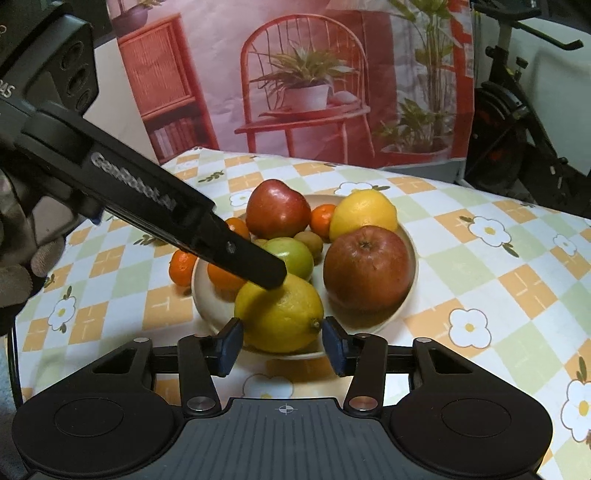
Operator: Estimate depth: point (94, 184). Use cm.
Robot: Roughly 6.9 centimetres from the viewpoint.
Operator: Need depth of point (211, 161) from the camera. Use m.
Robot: Around 0.522 metres.
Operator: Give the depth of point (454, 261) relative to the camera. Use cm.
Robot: Somewhere near 22.7 centimetres.
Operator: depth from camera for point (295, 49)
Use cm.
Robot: Depth: 65.0 centimetres.
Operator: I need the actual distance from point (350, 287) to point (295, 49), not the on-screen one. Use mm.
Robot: I'd say 798 millimetres.
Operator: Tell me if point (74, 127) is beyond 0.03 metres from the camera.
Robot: yes
